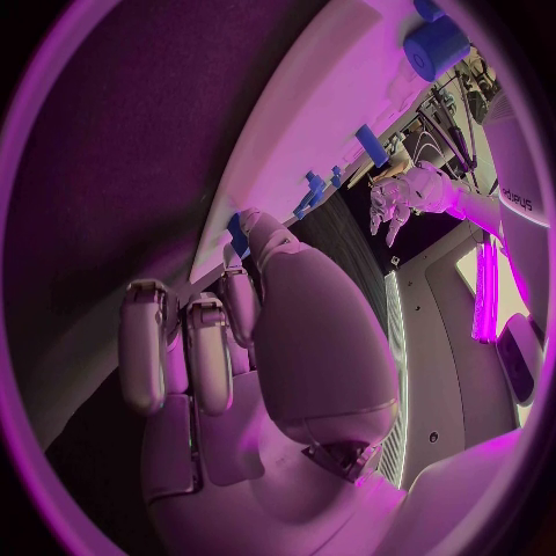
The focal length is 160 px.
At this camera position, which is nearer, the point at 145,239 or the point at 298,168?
the point at 145,239

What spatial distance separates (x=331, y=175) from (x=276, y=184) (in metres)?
0.263

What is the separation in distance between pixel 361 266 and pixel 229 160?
2.150 metres

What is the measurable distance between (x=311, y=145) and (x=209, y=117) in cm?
6.4

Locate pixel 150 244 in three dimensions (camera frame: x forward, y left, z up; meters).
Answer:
(0.073, 0.071, 0.015)

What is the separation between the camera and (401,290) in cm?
213.7

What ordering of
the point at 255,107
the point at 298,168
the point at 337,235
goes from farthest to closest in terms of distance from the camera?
the point at 337,235 → the point at 298,168 → the point at 255,107

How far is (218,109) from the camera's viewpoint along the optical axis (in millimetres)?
46

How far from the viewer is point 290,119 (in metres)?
0.054

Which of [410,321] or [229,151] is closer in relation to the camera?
[229,151]

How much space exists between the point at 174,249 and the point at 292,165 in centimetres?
9.4

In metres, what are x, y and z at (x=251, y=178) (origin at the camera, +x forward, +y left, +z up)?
(0.075, 0.011, 0.041)

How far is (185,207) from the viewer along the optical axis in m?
0.078

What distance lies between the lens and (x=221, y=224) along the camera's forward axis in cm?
11.3

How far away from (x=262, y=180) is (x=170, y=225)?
0.056m

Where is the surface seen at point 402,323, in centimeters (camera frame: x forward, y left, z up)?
(171.8, -180.5, -51.8)

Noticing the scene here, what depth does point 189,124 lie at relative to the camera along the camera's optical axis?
4.3 centimetres

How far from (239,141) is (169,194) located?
40 millimetres

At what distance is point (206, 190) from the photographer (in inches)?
3.20

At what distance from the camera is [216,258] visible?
0.172 m

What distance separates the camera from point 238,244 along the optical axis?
0.118 m

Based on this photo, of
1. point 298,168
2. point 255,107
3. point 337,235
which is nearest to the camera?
point 255,107

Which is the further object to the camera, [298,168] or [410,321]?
[410,321]
